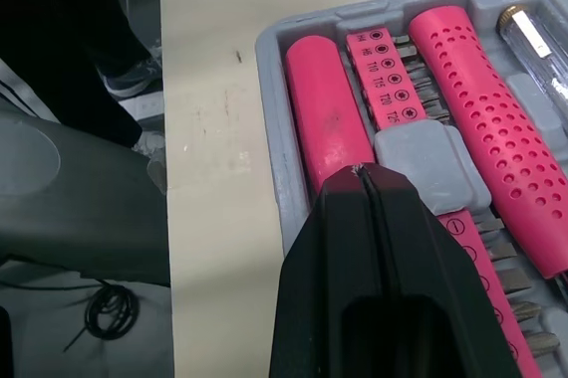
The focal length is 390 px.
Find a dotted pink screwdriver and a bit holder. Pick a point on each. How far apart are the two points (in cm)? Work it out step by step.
Dotted pink screwdriver: pixel (498, 129), depth ≈ 11.9 cm
Bit holder: pixel (384, 79), depth ≈ 13.9 cm
Gap in the image plane ≈ 3.6 cm
Depth gap = 13.9 - 11.9 = 2.0 cm
Distance = √(gap in the image plane² + depth gap²) = √(3.6² + 2.0²) = 4.1 cm
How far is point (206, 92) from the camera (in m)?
0.163
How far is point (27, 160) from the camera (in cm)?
23.5
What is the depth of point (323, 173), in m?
0.116
